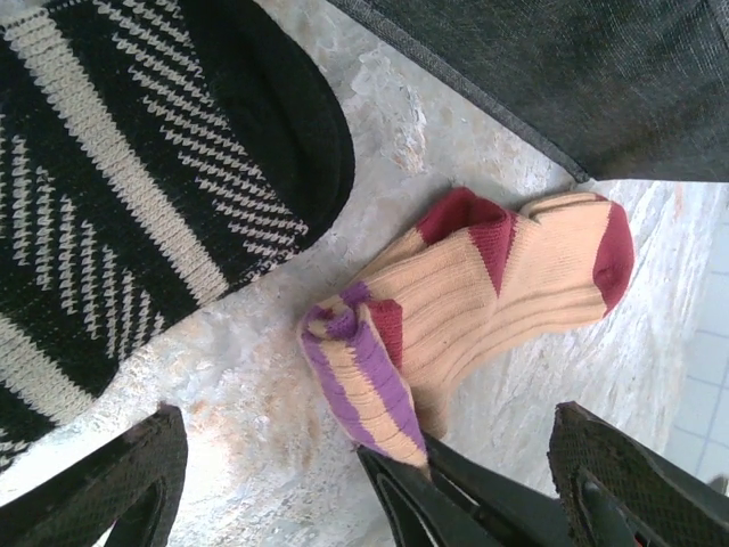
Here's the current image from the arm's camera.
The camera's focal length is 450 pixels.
<question>Can you see the pinched cuff?</question>
<answer>yep</answer>
